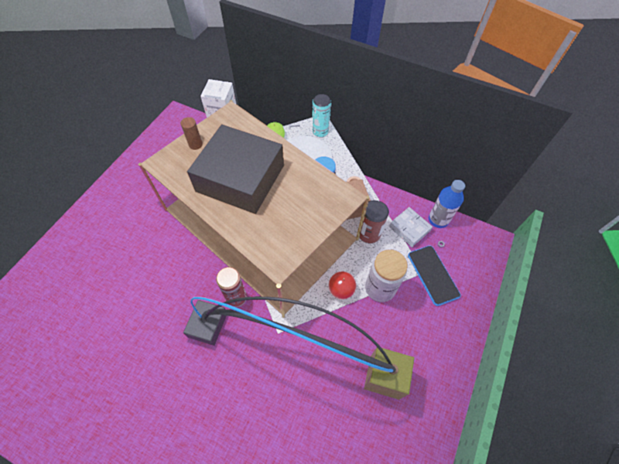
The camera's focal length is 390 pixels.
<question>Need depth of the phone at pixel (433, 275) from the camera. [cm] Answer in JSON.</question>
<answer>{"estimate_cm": 100.9}</answer>
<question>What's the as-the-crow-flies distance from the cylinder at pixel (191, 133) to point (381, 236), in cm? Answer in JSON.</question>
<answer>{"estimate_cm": 55.2}</answer>
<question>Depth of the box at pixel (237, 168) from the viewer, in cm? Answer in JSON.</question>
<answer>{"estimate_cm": 83.1}</answer>
